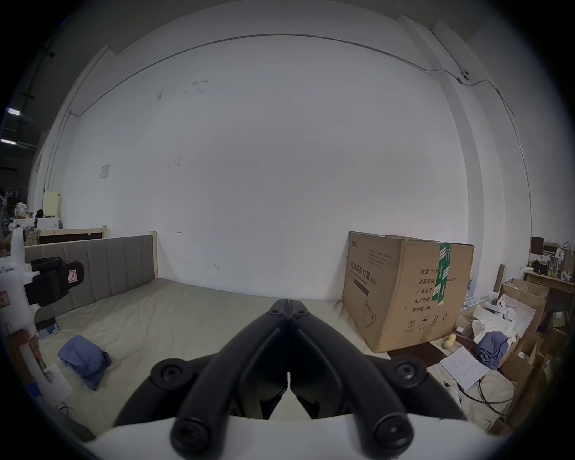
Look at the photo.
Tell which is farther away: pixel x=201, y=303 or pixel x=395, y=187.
Pixel x=395, y=187.
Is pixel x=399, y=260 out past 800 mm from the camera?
No.
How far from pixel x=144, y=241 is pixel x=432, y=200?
2368 mm.
